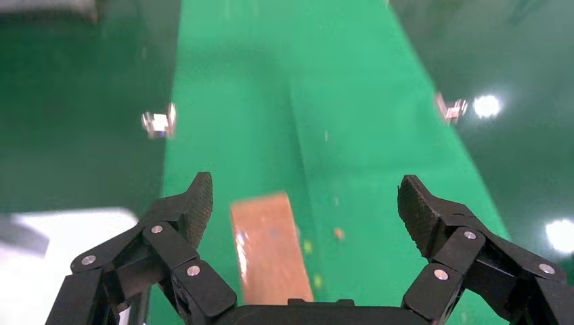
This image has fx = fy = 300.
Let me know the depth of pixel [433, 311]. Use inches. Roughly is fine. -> 3
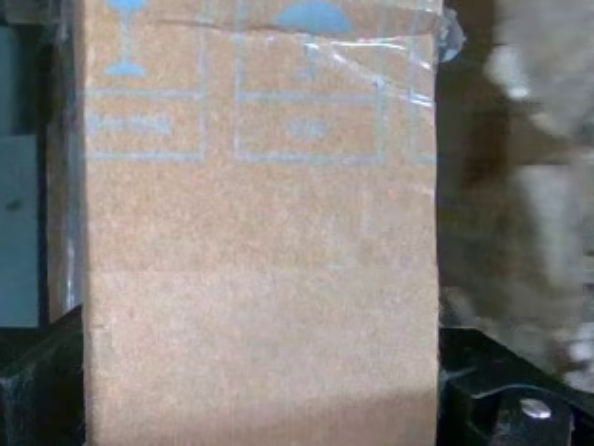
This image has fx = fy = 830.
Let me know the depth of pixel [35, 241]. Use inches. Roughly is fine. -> 13
